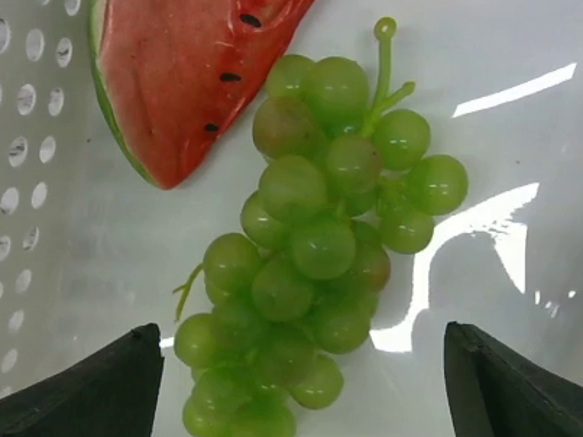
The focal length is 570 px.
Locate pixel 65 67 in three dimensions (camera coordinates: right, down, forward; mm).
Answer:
(-69, -46, 181)

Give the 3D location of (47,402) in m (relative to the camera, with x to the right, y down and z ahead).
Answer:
(-0.041, 0.031, 0.094)

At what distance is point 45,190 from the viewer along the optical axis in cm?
19.0

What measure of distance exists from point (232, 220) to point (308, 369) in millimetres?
60

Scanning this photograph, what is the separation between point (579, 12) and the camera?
0.182 meters

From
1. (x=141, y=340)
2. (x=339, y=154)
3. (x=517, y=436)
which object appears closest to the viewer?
(x=517, y=436)

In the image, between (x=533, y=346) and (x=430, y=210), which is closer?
(x=430, y=210)

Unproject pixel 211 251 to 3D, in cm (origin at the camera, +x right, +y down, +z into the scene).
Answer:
(-2.4, 1.0, 17.5)

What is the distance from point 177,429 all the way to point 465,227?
134 millimetres

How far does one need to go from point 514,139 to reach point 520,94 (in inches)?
0.58

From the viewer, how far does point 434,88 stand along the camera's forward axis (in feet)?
0.624

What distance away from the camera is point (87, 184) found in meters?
0.207

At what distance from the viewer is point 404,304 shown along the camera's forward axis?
0.665 feet

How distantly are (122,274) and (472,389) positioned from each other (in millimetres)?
138

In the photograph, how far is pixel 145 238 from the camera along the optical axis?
20.8cm

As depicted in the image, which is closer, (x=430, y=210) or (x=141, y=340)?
(x=141, y=340)

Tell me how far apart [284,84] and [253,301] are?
2.62 inches

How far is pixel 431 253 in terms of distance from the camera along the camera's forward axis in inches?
7.83

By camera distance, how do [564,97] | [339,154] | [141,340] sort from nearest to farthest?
[141,340] < [339,154] < [564,97]

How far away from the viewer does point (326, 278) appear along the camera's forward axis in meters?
0.161

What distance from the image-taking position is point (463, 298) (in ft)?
0.658

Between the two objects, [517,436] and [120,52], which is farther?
[120,52]
